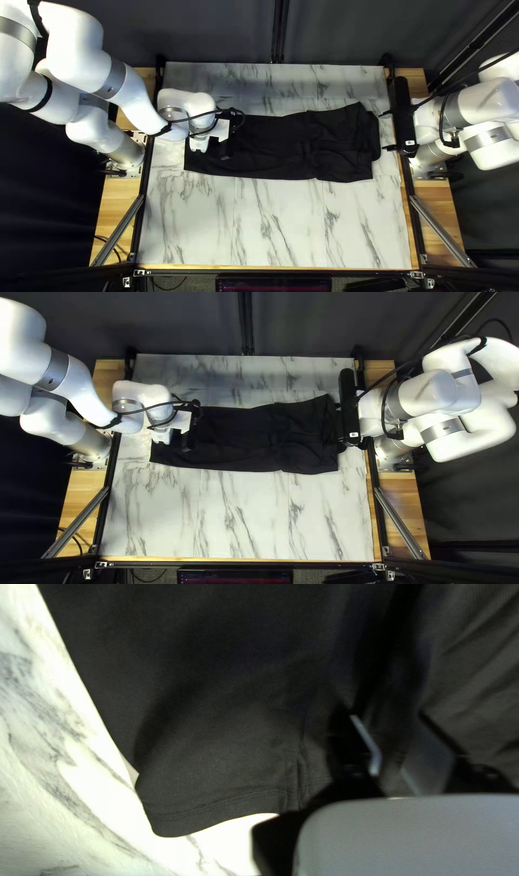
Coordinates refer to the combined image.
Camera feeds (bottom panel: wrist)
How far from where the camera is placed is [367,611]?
4.54 inches

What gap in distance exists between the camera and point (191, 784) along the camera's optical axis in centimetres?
15.3

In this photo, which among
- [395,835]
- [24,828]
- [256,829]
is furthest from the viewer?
[24,828]

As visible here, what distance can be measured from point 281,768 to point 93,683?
0.330 feet

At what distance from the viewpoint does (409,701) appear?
0.134 meters

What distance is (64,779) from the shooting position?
6.83 inches

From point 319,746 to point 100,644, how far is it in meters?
0.110

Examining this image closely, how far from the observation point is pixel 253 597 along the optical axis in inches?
4.18

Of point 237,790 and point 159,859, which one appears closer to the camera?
point 237,790

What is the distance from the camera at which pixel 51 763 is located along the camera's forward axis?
0.164 meters

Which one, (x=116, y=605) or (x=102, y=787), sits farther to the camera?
(x=102, y=787)

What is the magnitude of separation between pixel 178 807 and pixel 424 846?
0.129 meters

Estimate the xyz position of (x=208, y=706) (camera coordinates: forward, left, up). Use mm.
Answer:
(130, 23, 14)

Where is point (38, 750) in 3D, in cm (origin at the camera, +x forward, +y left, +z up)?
(15.7, 12.0, -0.7)

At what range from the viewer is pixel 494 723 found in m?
0.149

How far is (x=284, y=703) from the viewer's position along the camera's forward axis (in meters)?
0.137

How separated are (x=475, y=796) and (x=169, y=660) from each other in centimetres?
11.3
